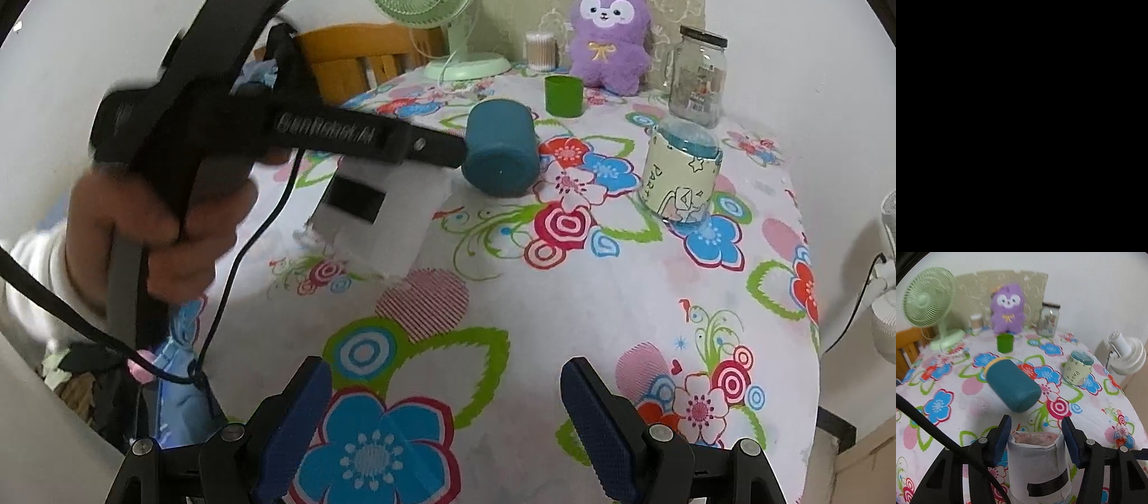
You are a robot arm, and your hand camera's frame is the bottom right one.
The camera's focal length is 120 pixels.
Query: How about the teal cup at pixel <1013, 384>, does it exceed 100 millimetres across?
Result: No
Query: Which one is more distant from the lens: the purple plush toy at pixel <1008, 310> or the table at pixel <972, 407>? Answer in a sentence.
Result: The purple plush toy is the more distant one.
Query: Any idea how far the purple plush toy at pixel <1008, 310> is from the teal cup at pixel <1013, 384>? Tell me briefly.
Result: About 351 millimetres apart.
